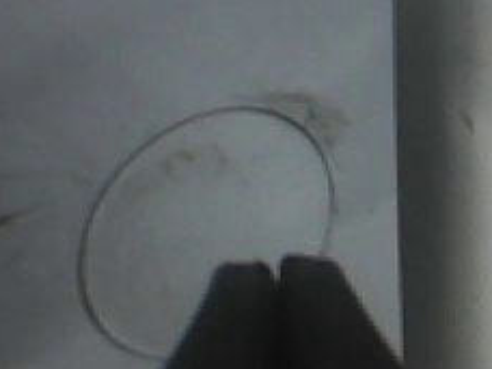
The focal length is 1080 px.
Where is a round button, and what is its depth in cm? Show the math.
Location: (229, 186)
Endpoints: (85, 297), (314, 142)
Size in the image = sqrt((314 - 85)^2 + (297 - 142)^2) = 277 px
Actual size: about 3.5 cm
Depth = focal length * actual size / size in the image = 1080 * 3.5 / 277 = 13.6 cm
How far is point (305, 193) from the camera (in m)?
0.142
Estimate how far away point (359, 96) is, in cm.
14.1
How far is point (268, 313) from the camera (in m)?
0.102
